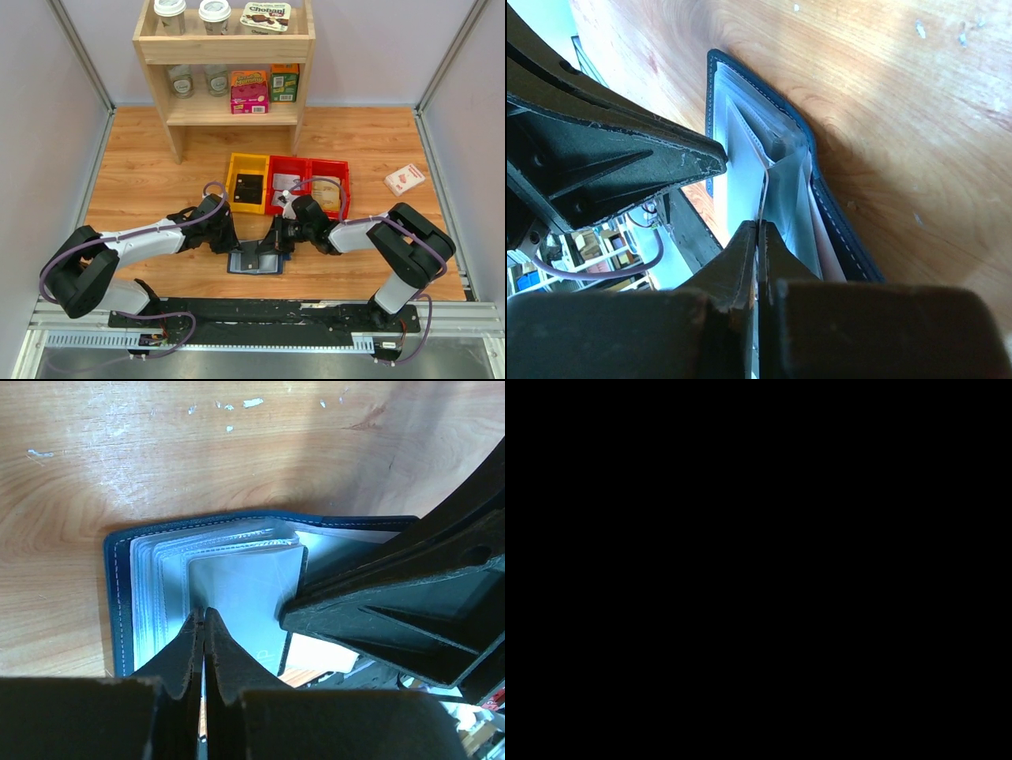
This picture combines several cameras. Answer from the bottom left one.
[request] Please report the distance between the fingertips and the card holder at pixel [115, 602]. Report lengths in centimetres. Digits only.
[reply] 3.7
